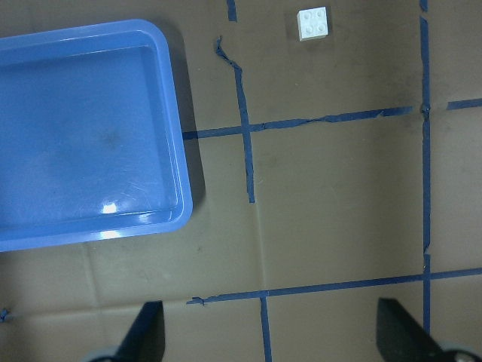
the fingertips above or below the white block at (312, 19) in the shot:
Below
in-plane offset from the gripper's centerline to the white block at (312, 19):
Right by 70 millimeters, up by 221 millimeters
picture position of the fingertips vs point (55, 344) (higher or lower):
Higher
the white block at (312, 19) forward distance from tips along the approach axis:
285 millimeters
